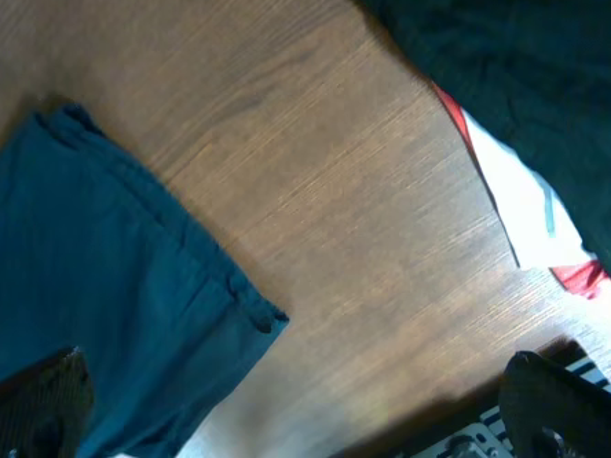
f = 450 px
end effector advance needed to reach the black garment at x=582, y=52 - 23.7 cm.
the black garment at x=582, y=52 L/R of the gripper - Right.
TCP vertical move in camera frame for the black garment at x=582, y=52 - Up.
